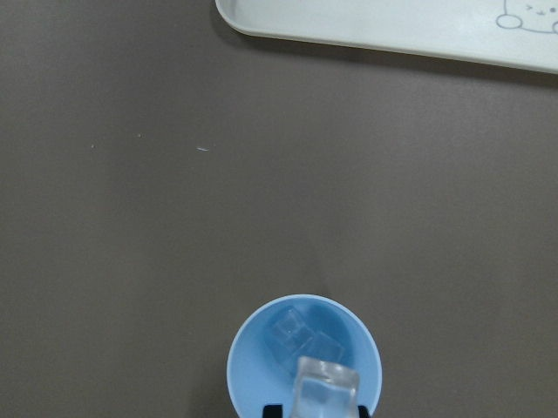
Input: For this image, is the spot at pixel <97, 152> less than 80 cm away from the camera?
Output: yep
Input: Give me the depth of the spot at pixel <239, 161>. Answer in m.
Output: Looking through the camera, the spot at pixel <239, 161> is about 0.305 m away.
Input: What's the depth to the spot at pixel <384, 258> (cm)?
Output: Measured from the camera, the spot at pixel <384, 258> is 28.6 cm away.
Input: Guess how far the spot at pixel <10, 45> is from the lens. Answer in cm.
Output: The distance between the lens and the spot at pixel <10, 45> is 33.5 cm.
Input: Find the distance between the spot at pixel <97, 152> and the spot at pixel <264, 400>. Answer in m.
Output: The distance of the spot at pixel <97, 152> from the spot at pixel <264, 400> is about 0.220 m.
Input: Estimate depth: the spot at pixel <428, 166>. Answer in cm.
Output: In camera coordinates, the spot at pixel <428, 166> has a depth of 29.4 cm.
